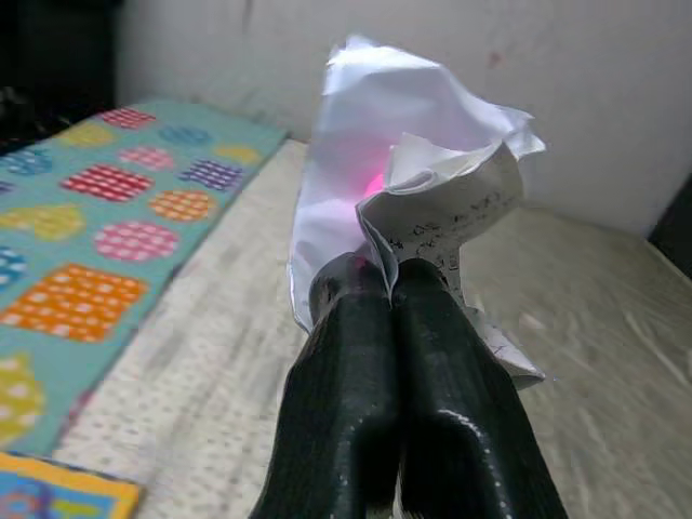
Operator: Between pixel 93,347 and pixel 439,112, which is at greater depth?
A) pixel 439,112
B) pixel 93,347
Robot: B)
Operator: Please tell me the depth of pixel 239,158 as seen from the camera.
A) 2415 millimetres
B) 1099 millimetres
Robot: B)
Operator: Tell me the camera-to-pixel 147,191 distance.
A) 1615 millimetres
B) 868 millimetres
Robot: B)
